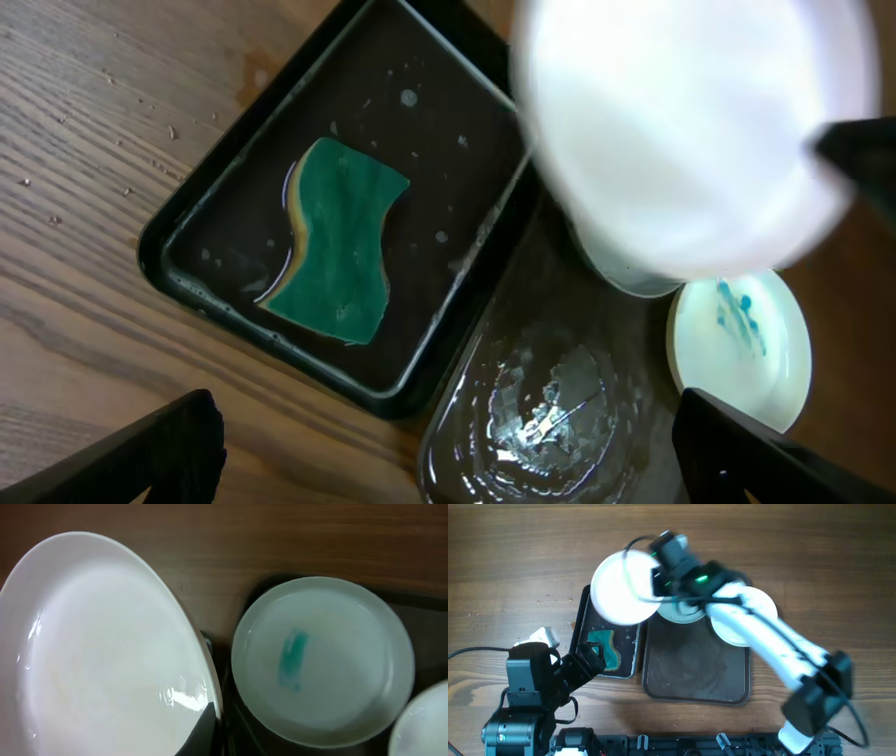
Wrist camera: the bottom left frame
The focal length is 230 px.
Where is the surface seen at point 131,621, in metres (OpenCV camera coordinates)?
(-0.046, -0.004, 0.115)

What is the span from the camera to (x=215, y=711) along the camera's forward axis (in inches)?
3.23

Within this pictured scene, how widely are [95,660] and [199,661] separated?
0.218ft

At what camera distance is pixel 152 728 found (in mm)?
122

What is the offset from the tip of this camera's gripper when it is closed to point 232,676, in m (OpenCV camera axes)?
(0.013, 0.025, 0.190)

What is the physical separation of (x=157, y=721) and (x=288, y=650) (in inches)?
7.60

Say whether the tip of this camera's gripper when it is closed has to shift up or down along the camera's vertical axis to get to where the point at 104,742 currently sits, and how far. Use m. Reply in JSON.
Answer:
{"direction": "down", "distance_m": 0.033}

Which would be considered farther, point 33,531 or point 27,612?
point 33,531

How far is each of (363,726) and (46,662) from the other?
0.958 feet

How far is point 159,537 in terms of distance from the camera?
1.140ft

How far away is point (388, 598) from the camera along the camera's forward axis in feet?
0.85

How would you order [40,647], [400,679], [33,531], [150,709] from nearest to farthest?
[150,709]
[40,647]
[400,679]
[33,531]

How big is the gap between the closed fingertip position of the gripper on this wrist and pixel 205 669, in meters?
0.02

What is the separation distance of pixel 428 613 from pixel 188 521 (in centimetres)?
32.6

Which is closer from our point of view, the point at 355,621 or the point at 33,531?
the point at 355,621

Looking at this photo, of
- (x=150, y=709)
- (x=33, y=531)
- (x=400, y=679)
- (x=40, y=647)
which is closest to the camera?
(x=150, y=709)

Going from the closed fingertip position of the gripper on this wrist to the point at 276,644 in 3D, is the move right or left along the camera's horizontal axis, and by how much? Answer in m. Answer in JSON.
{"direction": "right", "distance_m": 0.067}

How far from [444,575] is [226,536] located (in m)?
0.26

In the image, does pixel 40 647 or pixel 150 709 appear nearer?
pixel 150 709

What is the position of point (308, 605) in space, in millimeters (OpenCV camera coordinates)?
(105, -29, 273)

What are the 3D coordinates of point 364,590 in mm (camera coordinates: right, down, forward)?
(159, -43, 252)

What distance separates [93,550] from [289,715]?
0.818 feet

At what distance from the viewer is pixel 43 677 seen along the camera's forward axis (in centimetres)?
14.6

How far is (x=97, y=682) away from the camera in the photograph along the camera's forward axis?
0.429ft

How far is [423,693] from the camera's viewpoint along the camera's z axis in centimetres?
23.0

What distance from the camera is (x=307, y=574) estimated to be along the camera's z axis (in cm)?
28.6

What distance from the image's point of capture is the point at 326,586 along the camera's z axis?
0.27 meters
